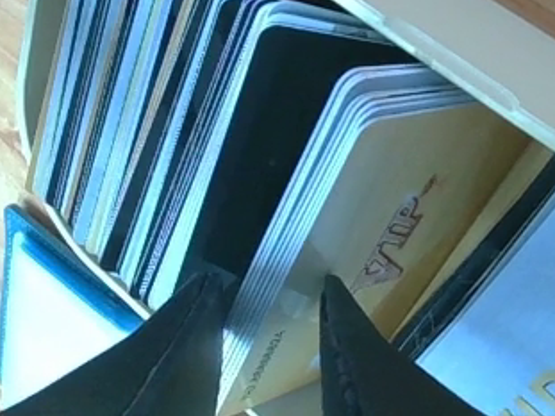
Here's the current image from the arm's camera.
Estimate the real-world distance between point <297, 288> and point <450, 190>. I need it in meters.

0.034 m

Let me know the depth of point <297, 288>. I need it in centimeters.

13.5 cm

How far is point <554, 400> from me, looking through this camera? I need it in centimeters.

14.1 cm

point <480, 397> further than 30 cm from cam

Nope

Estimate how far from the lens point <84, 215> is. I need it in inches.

6.9 in

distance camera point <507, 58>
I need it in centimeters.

12.3 cm

